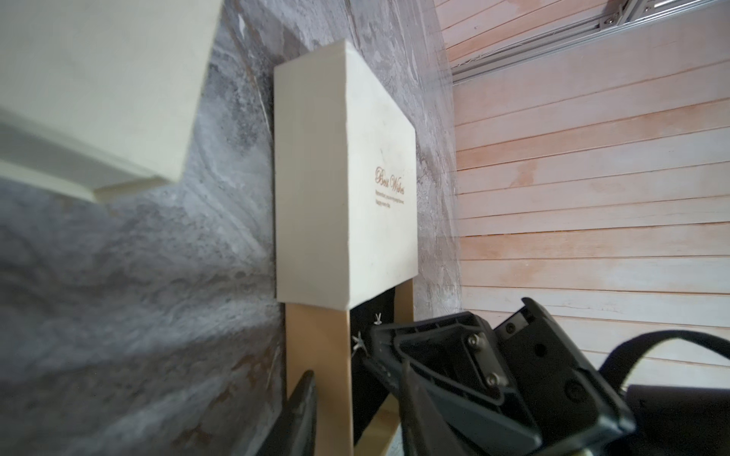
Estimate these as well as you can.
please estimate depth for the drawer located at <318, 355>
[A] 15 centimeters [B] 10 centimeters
B
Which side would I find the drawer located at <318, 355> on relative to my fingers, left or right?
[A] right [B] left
B
